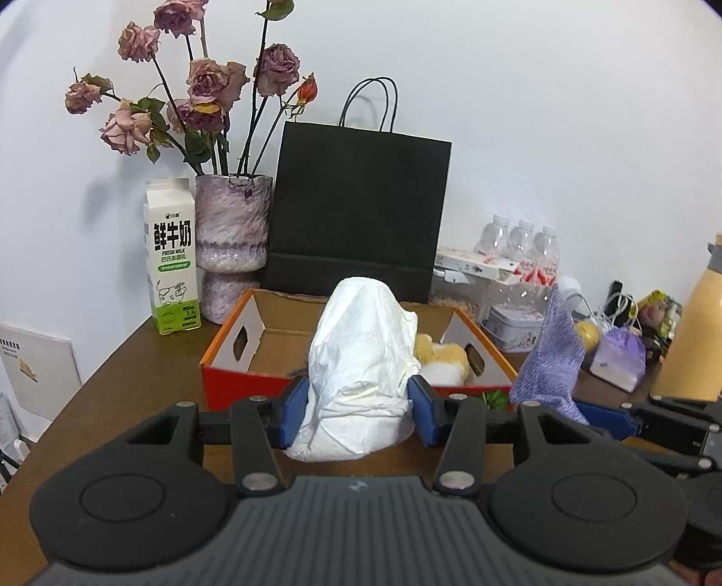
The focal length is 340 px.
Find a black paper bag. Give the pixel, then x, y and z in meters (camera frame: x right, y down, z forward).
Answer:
(361,217), at (0.003, -0.123, 0.484)

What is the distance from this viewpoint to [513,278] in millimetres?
487

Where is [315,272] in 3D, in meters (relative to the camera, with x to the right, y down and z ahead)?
(-0.067, -0.044, 0.504)

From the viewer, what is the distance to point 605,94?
20.35 inches

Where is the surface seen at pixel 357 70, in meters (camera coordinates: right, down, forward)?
(-0.005, -0.409, 0.498)

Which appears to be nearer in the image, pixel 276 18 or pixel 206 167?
pixel 276 18

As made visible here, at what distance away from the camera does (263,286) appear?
1.714 ft

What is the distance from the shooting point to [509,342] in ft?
1.781

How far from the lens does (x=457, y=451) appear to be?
7.1 cm

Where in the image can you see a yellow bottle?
(695,325)

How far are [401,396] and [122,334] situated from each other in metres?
0.743

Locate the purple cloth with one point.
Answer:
(553, 356)

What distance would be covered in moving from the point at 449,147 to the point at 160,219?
1.400 ft

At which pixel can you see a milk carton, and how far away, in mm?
(173,257), 433 mm

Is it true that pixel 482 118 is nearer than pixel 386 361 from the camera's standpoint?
No

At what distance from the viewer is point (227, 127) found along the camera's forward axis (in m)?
0.382

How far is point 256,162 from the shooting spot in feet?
1.764

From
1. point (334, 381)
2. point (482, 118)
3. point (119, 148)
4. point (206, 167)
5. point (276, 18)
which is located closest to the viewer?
point (334, 381)

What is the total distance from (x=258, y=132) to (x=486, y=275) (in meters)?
0.457

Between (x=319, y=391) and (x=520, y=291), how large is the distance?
1.923 feet

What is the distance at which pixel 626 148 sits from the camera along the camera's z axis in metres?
0.566

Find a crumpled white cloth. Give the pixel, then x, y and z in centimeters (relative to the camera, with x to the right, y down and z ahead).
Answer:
[361,365], at (0.1, 2.8, 14.5)
